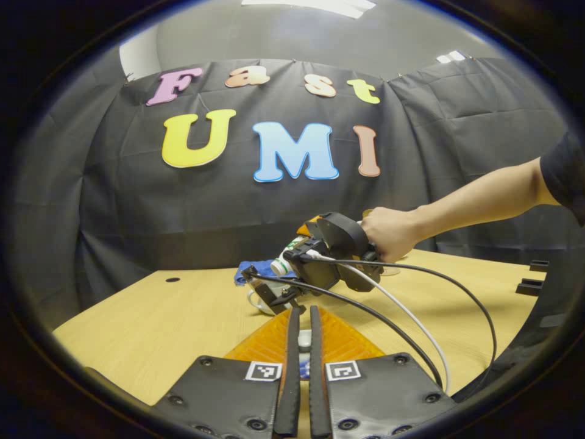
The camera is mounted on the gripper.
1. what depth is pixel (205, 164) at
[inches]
~29.9 inches
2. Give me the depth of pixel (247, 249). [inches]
~31.4 inches
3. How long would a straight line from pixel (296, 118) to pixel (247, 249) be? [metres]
~0.747 metres
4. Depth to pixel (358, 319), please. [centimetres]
~32.4 centimetres
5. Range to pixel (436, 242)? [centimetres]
~81.1 centimetres
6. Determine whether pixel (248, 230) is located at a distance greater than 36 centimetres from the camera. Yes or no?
yes
